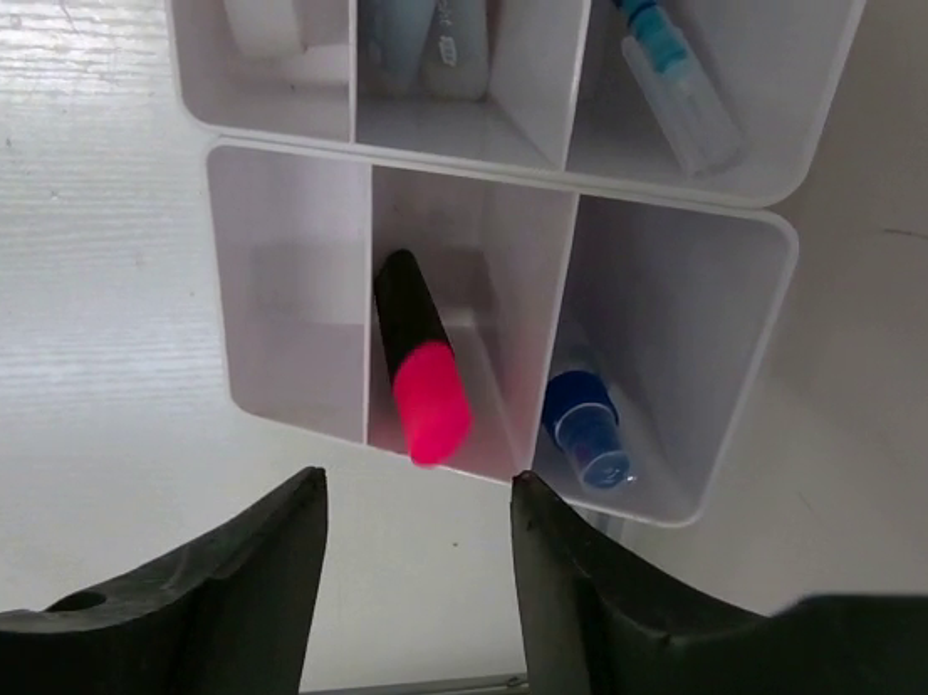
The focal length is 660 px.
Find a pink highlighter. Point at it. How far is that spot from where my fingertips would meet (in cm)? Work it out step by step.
Where the fingertips would meet: pixel (416, 483), depth ~ 14.9 cm
Pink highlighter: pixel (422, 368), depth ~ 19.6 cm
Forward = object depth - fingertip depth = 19.6 - 14.9 = 4.7 cm
Right of the fingertips ~ 0.0 cm
Down from the fingertips ~ -2.8 cm
Straight-line distance = sqrt(forward**2 + right**2 + down**2) = sqrt(4.7**2 + 0.0**2 + (-2.8)**2) = 5.5 cm
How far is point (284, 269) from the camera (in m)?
0.271
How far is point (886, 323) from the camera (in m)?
0.200
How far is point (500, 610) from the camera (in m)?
0.412
